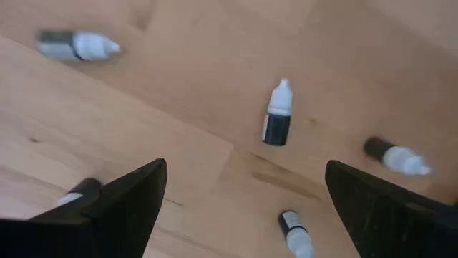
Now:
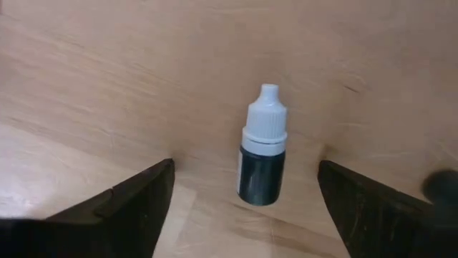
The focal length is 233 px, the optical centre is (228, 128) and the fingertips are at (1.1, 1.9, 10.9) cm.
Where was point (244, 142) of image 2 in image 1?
[268, 109]
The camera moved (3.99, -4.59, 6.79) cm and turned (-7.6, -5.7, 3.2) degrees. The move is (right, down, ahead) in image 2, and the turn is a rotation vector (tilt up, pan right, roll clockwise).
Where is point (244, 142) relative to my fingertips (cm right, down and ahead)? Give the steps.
Same point in image 1: (268, 109)
Lens distortion: small
With the camera's turn undone = (268, 109) rotated by (7.6, 5.7, -3.2) degrees = (291, 74)
Parallax in y = 74 - 142 = -68 px
Pixels from centre = 74 - 128 = -54 px
Depth = (focal length * move down - pixels from centre * move ahead) / parallax = (233 * (-4.59) - (-54) * 6.79) / (-68) = (-1069.47 - (-366.66)) / (-68) = -702.81 / (-68) = 10.3 cm
Right of the camera = (x - centre x) * depth / focal length = (244 - 228) * 10.3 / 233 = 0.7 cm
Down from the camera = (y - centre y) * depth / focal length = (142 - 128) * 10.3 / 233 = 0.6 cm
Offset = (right, down, depth) - fingertips = (0.7, 0.6, 10.3) - (1.1, 1.9, 10.9) = (-0.4, -1.3, -0.6) cm
Is that point where the fingertips would close? maybe
